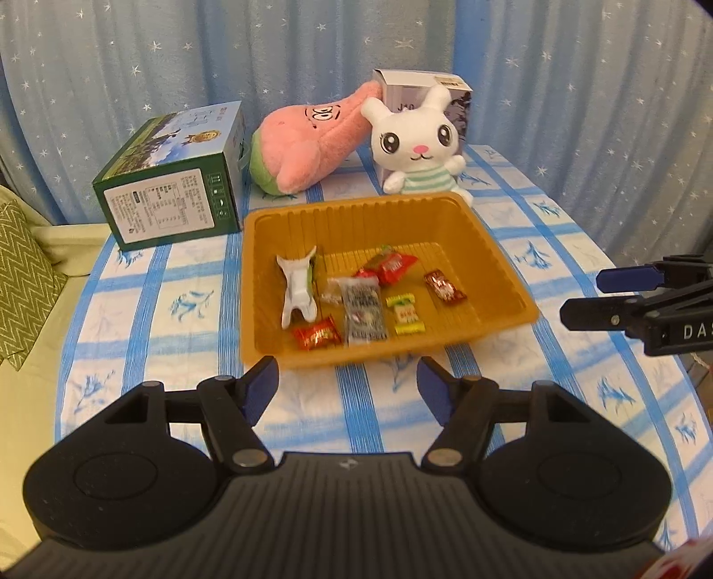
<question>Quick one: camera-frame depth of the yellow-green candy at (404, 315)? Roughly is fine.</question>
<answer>34 cm</answer>
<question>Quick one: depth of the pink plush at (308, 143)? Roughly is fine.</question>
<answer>45 cm</answer>
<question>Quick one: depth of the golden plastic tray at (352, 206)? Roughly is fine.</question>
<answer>39 cm</answer>
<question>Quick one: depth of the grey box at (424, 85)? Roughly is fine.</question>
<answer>41 cm</answer>
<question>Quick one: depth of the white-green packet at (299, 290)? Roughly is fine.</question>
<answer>35 cm</answer>
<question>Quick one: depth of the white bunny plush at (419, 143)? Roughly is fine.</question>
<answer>40 cm</answer>
